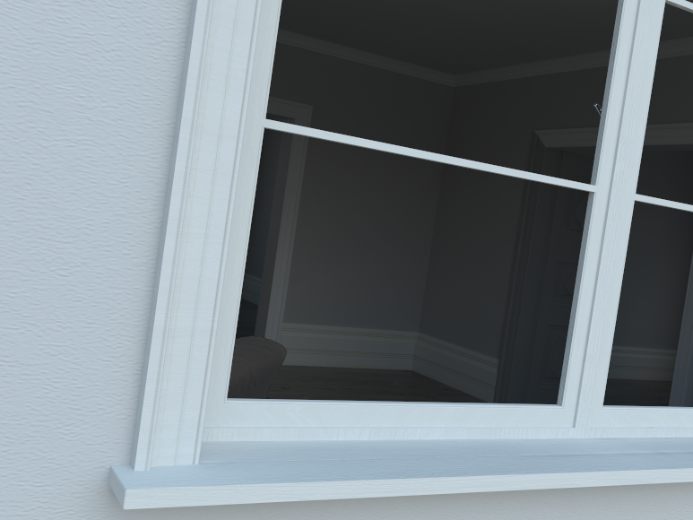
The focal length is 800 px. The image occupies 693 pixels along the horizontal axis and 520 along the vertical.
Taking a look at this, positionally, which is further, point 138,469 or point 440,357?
point 440,357

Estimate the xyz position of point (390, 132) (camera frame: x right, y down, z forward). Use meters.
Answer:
(0.39, -1.14, 7.06)

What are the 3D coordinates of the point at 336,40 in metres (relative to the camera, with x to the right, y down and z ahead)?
(-0.08, -1.80, 6.50)

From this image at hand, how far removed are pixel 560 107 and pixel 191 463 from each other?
5.20 meters

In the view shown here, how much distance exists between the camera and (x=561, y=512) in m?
2.02

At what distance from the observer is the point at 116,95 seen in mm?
1386

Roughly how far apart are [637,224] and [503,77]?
9.64 ft

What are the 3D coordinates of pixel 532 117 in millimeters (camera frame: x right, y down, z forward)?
(1485, -1138, 6360)

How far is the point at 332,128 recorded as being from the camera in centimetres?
678

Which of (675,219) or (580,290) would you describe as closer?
(580,290)

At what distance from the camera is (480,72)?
689cm

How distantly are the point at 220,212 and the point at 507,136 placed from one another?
5.43m

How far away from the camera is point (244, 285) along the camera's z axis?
36.7 ft

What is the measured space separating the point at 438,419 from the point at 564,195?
4.65 metres

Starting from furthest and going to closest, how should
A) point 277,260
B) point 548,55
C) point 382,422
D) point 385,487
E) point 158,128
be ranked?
1. point 277,260
2. point 548,55
3. point 382,422
4. point 385,487
5. point 158,128

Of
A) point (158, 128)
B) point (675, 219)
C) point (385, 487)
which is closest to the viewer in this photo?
point (158, 128)

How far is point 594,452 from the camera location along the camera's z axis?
2.07m

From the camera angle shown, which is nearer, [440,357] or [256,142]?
[256,142]

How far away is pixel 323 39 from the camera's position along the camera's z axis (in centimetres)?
654

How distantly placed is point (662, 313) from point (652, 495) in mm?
7351

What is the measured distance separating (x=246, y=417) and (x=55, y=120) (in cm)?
75

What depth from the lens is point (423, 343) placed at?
730cm

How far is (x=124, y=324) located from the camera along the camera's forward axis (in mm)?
1437
